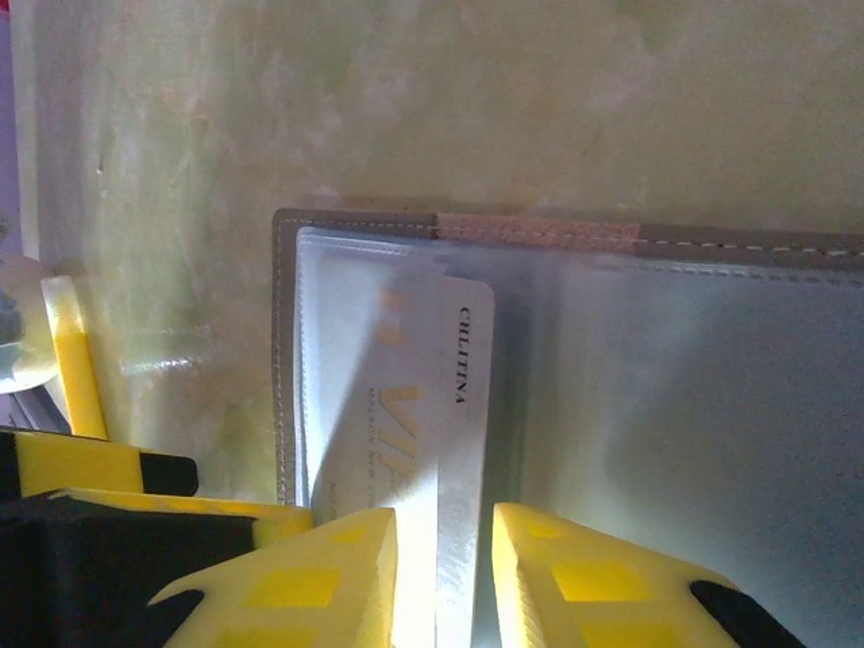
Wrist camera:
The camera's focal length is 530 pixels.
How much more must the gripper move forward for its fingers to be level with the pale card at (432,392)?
0.8 inches.
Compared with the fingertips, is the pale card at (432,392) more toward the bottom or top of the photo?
Top.
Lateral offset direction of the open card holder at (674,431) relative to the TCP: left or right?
Right.
